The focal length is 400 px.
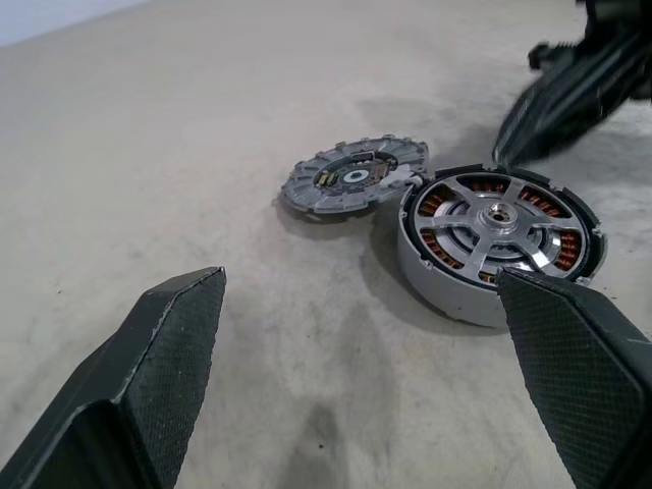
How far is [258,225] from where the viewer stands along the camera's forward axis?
0.24 meters

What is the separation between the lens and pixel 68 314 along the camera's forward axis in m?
0.21

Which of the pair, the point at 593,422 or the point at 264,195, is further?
the point at 264,195

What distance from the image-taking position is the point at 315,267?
0.712 ft

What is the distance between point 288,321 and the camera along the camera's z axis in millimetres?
194

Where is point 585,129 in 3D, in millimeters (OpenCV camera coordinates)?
(125, -56, 191)

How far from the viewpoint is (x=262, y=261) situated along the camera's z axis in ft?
0.73

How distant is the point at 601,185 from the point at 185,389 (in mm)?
274

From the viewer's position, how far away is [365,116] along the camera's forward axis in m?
0.33

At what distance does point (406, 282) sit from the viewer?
0.676ft

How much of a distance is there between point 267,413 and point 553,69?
0.20m

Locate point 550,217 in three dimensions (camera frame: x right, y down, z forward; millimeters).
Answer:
(111, -14, 198)

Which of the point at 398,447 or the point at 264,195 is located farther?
the point at 264,195

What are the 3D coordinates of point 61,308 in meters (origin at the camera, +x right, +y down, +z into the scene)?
(-0.138, 0.033, 0.209)

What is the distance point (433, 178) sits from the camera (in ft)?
0.73

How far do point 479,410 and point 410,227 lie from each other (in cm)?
8.6

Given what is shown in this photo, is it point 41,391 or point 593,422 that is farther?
point 41,391

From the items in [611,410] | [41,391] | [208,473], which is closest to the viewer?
[611,410]

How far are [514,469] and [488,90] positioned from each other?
0.999 ft

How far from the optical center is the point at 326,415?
161 mm

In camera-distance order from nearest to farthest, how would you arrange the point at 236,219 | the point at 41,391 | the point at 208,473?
the point at 208,473 → the point at 41,391 → the point at 236,219

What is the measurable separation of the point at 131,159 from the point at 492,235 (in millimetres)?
262

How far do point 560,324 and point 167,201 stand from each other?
24.7cm
